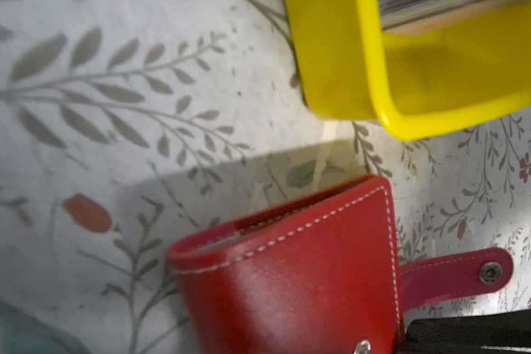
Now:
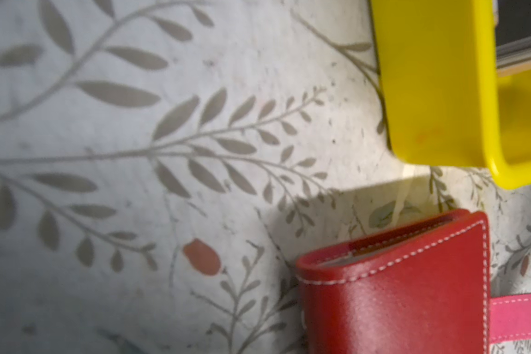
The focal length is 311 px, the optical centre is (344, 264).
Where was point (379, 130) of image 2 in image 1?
[293, 83]
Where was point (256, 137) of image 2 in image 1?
[143, 85]
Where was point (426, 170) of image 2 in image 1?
[350, 128]
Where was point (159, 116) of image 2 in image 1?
[16, 55]
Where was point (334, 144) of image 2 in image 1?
[239, 96]
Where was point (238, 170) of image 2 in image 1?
[124, 120]
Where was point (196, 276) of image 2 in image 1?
[82, 233]
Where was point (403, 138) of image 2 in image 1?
[314, 91]
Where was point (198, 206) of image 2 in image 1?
[77, 157]
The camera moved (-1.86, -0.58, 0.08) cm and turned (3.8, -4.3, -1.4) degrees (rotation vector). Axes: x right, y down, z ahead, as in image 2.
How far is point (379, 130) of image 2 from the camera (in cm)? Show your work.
In image 1: (293, 83)
Lens distortion: small, but non-square pixels can throw off triangulation
Estimated depth ≈ 10.0 cm
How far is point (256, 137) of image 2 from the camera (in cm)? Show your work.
In image 1: (143, 85)
Lens distortion: small, but non-square pixels can throw off triangulation
Estimated depth ≈ 7.8 cm
